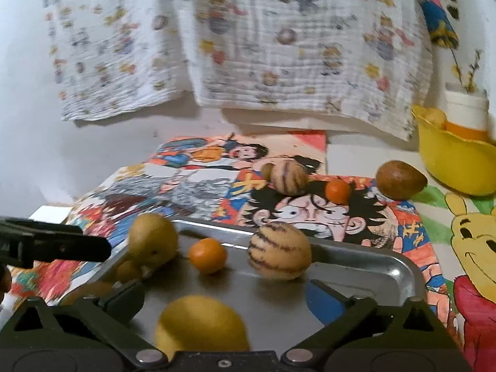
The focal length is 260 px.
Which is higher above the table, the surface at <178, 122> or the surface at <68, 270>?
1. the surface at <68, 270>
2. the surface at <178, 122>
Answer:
2
